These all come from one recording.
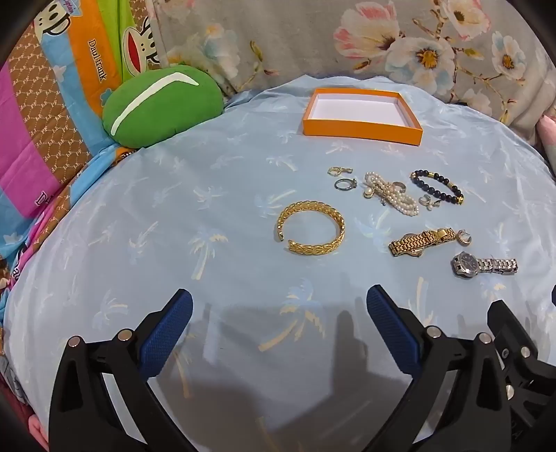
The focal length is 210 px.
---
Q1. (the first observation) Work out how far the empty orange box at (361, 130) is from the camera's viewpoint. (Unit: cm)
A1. 30.8

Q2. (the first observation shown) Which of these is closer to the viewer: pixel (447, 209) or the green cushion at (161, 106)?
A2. pixel (447, 209)

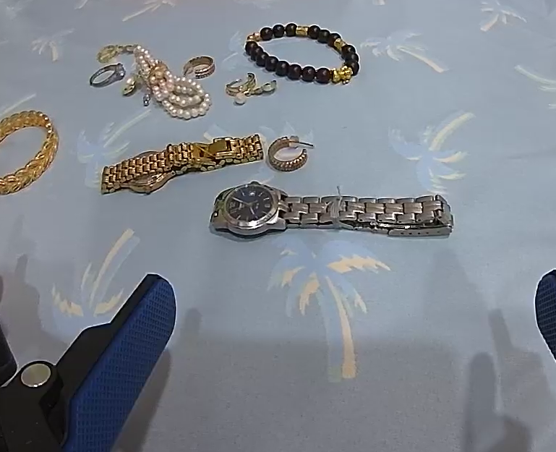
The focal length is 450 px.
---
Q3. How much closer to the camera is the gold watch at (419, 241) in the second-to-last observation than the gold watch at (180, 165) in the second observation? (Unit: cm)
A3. 4.3

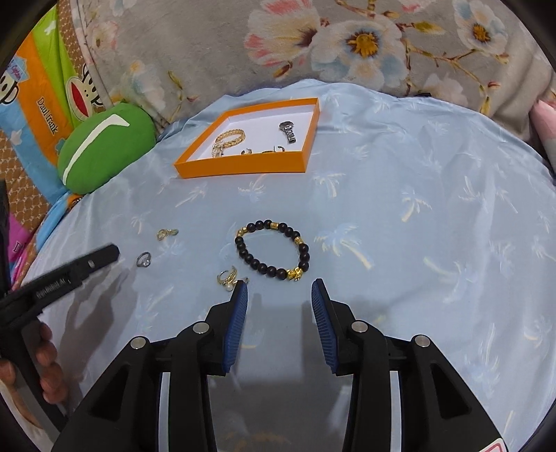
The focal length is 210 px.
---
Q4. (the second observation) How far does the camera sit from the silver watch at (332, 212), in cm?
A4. 17.1

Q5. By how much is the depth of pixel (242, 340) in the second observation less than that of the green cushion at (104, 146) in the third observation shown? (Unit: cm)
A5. 27.1

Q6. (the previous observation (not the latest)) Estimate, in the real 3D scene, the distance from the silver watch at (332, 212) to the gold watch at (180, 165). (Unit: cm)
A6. 7.2

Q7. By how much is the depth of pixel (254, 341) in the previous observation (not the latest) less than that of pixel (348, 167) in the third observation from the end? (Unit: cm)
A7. 10.7

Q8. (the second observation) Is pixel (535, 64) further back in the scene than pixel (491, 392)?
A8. yes

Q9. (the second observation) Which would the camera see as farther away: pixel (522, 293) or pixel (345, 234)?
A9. pixel (345, 234)

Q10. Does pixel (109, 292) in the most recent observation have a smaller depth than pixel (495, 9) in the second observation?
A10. yes

